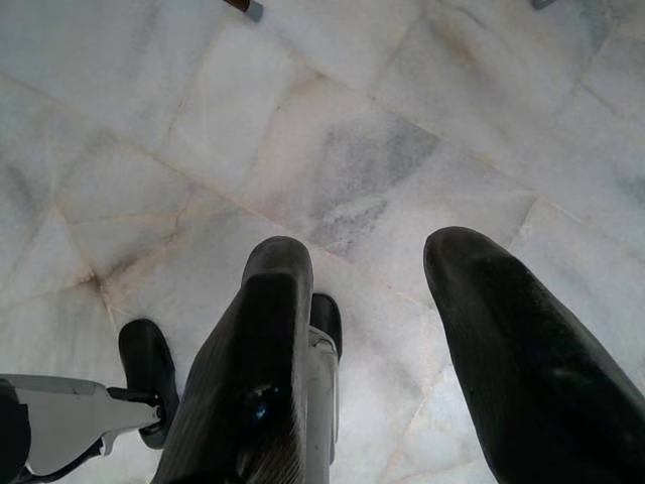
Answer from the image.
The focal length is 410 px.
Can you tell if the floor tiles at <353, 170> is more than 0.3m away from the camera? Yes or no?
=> yes
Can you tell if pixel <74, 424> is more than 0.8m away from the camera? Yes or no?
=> no
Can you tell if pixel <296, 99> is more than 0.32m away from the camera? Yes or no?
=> yes
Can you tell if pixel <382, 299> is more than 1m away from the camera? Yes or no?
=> no
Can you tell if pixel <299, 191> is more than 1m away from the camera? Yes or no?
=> no
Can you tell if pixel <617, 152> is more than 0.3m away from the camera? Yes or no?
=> yes
